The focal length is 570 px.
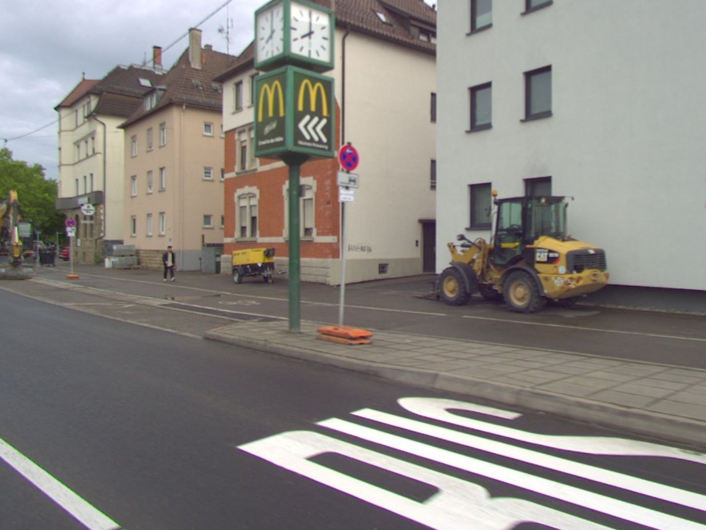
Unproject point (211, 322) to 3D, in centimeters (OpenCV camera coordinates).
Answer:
(-301, 120, 1258)

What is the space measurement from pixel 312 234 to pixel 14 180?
65192mm

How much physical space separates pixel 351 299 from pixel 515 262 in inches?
224

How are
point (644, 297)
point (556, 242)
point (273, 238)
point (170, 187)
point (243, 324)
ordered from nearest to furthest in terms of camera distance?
point (243, 324) < point (556, 242) < point (644, 297) < point (273, 238) < point (170, 187)

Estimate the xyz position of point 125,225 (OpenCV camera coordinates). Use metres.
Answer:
(-16.58, -2.87, 42.97)

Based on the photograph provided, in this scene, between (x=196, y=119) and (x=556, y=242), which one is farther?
(x=196, y=119)

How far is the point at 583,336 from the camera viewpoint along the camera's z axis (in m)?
9.23

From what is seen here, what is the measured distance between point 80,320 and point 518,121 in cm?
1154

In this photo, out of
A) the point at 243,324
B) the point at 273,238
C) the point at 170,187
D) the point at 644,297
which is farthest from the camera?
the point at 170,187

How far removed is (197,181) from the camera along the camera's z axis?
3596cm

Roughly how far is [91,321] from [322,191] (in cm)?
1149

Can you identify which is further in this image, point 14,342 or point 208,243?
point 208,243

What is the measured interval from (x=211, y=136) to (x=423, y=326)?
2914cm

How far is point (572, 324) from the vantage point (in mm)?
10652

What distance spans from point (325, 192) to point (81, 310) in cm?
1004

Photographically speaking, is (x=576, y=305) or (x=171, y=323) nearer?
(x=171, y=323)

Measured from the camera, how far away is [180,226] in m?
35.4

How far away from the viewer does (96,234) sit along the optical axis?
162 feet

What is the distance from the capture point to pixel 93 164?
1981 inches

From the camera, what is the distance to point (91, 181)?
5034cm

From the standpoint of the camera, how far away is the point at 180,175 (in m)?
35.3

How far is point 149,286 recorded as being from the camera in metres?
23.9

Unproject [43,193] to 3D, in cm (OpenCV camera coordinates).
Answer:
(-3947, -896, 7562)
